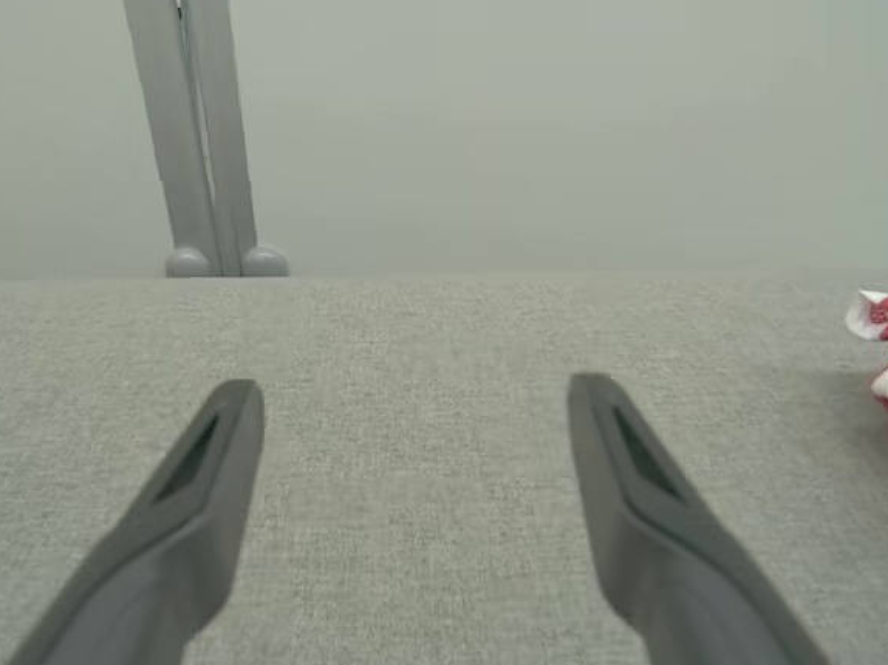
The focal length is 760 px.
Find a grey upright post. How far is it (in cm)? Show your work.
Position in the image: (166, 47)
Endpoints: (131, 40), (231, 23)
Apparent span = √((231 - 131)² + (40 - 23)²) = 101 px
Real span ≈ 8.0 cm
Depth = focal length · real span / apparent span = 760 · 8.0 / 101 = 60.2 cm
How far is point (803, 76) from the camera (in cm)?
60.3
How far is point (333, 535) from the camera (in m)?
0.229
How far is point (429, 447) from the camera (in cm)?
26.4
